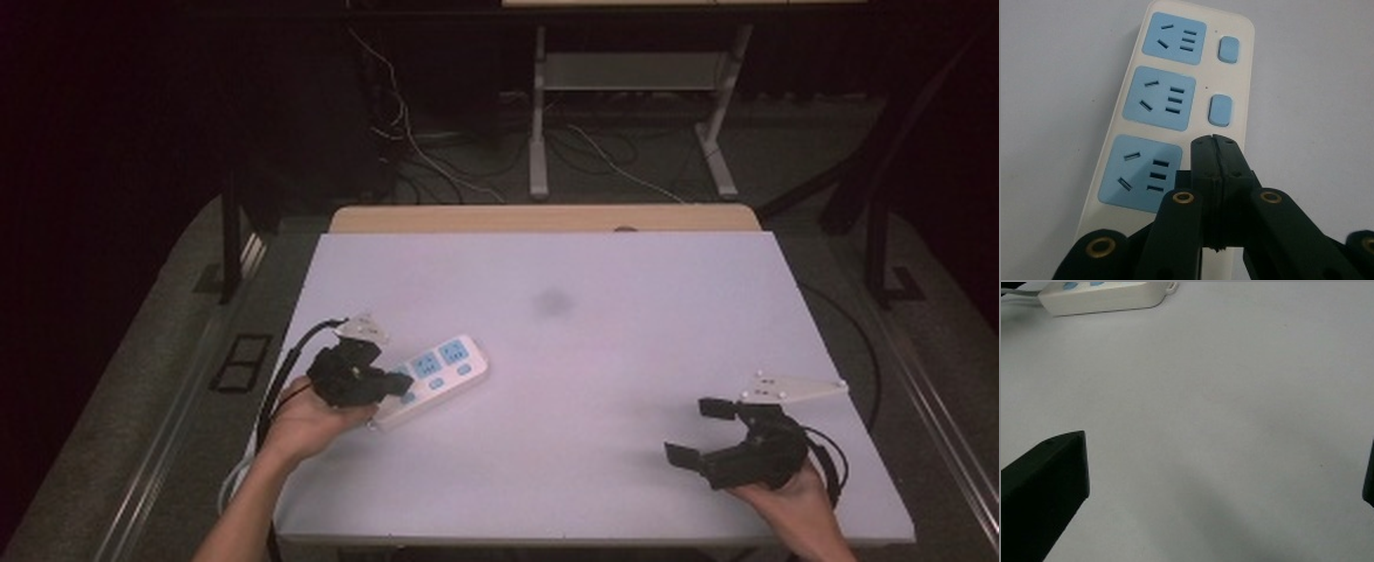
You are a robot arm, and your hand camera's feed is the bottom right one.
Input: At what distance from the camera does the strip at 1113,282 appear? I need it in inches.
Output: 12.1 inches.
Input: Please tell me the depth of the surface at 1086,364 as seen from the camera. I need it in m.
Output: 0.283 meters.
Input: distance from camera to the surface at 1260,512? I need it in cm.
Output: 15.1 centimeters.
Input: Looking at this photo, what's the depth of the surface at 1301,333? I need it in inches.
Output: 8.4 inches.
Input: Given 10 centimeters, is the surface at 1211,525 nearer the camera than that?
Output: No.
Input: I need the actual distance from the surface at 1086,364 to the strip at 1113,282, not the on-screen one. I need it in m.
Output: 0.098 meters.
